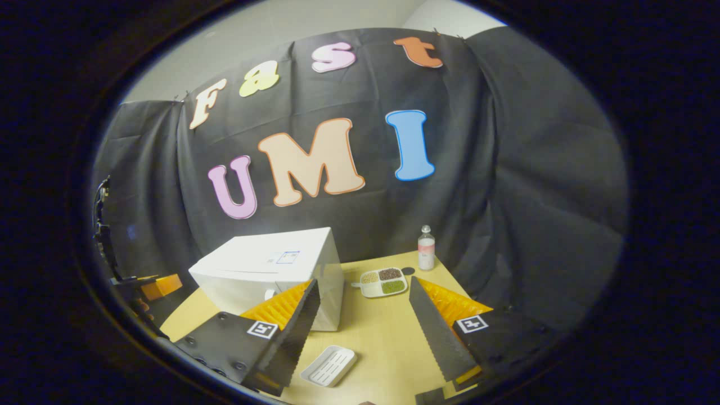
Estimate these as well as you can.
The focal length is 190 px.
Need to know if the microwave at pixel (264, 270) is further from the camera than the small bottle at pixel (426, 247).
No
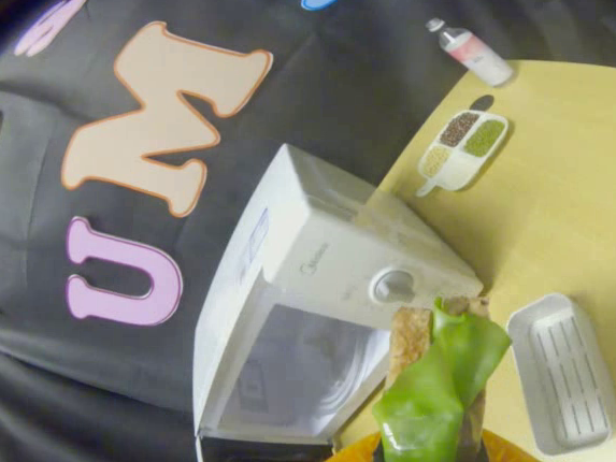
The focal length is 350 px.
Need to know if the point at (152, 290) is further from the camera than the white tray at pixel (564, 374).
Yes
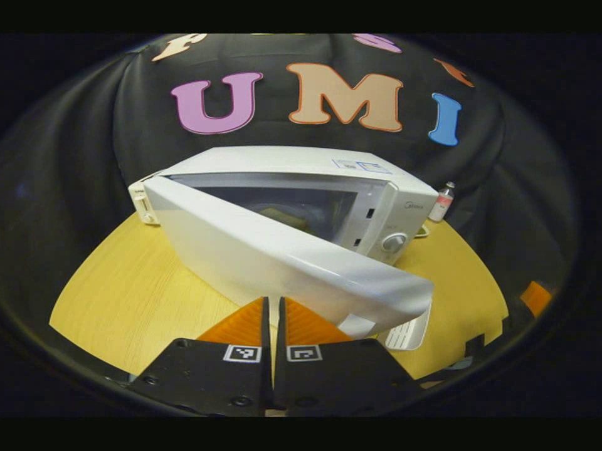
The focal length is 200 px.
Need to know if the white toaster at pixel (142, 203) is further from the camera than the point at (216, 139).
No
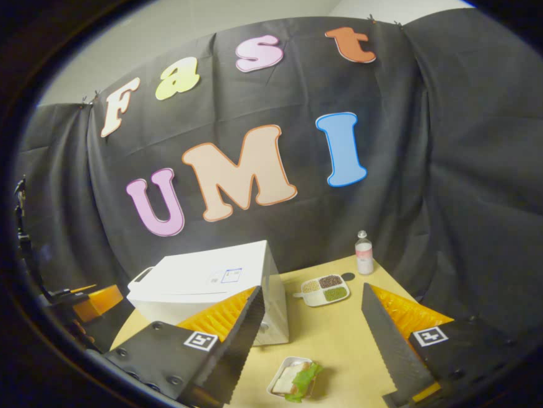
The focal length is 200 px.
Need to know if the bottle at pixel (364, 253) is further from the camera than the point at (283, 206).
No
